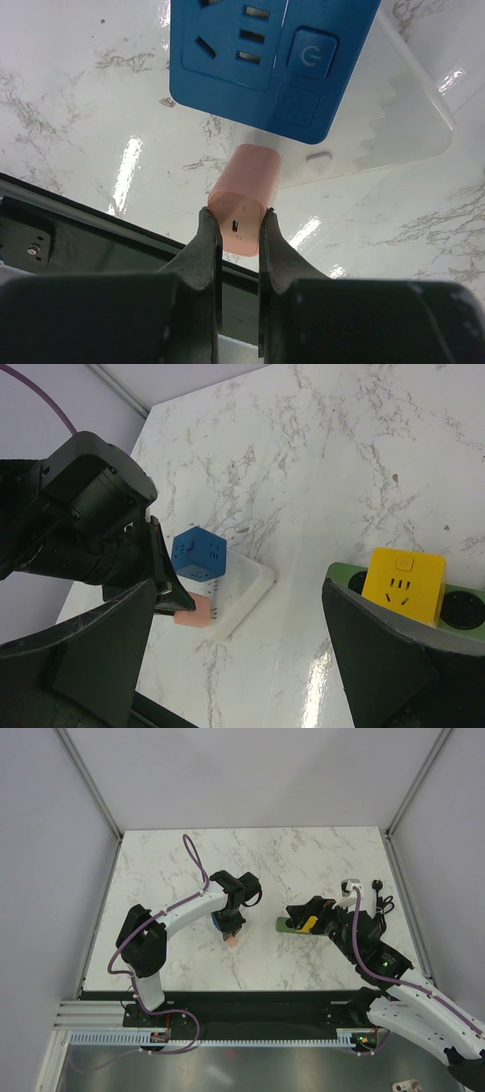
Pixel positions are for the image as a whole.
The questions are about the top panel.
how long the small pink plastic block at (245, 190) in real life
A: 15 millimeters B: 29 millimeters C: 57 millimeters
C
For my lab report, what is the width of the small pink plastic block at (245, 190)?
A: 27 millimeters B: 4 millimeters C: 14 millimeters D: 7 millimeters
A
distance from camera to the small pink plastic block at (245, 190)?
A: 133 millimeters B: 65 millimeters
A
